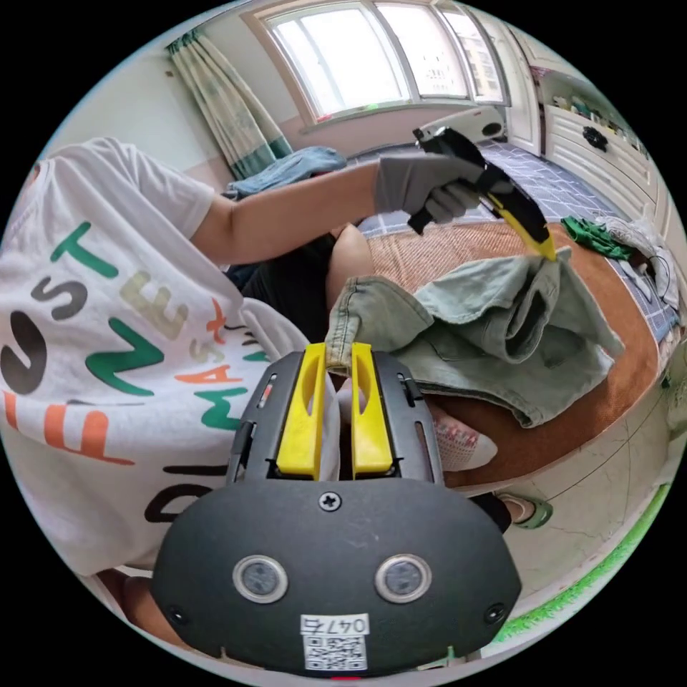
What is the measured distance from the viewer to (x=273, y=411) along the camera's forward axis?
77 millimetres

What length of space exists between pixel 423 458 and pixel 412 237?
818 mm

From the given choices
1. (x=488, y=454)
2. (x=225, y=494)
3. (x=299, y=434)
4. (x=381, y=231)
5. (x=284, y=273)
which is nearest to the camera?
(x=225, y=494)

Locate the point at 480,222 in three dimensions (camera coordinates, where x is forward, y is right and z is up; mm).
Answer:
(622, 558, 523)

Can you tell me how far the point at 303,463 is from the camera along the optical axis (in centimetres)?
6.1

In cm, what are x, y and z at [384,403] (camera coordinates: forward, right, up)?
(8.1, 1.7, -2.2)

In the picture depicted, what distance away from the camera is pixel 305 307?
474mm

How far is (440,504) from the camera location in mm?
43

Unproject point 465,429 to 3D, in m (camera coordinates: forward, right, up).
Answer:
(0.349, 0.244, -0.158)

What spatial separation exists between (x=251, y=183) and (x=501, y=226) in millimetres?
1028

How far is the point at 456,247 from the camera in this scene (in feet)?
2.071

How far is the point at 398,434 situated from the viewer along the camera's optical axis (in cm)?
6.9

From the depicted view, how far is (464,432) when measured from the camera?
0.344 m

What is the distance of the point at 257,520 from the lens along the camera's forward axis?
4.0 centimetres

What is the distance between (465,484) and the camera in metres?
0.376

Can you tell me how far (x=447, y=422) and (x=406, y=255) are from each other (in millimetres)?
560

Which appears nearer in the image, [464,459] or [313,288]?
[464,459]

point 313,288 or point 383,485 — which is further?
point 313,288

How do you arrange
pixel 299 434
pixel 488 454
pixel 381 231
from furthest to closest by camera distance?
pixel 381 231, pixel 488 454, pixel 299 434

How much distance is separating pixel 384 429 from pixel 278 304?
447mm

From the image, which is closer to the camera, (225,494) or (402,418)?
(225,494)

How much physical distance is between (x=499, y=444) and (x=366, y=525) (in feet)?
1.607
